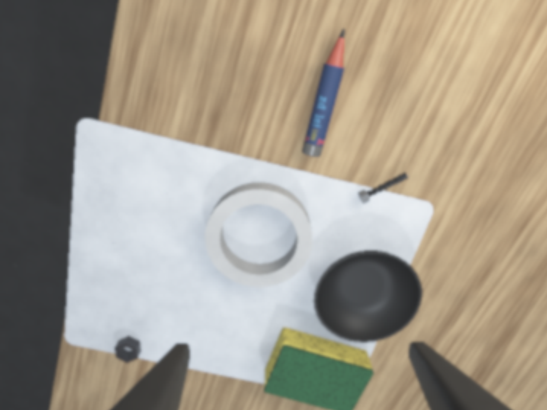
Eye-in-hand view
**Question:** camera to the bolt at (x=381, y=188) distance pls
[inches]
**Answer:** 15.0in.

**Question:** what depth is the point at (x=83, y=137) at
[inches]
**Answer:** 14.8in.

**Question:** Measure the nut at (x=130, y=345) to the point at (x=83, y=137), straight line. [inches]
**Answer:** 9.2in.

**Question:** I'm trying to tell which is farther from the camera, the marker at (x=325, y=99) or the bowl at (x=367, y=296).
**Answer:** The bowl.

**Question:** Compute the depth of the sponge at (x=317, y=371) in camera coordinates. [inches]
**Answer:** 16.7in.

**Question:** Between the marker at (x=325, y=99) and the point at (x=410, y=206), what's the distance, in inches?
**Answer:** 5.5in.

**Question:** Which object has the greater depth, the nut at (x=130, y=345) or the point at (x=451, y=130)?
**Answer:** The nut at (x=130, y=345).

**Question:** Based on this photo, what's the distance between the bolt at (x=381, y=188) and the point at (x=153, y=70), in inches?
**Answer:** 9.3in.

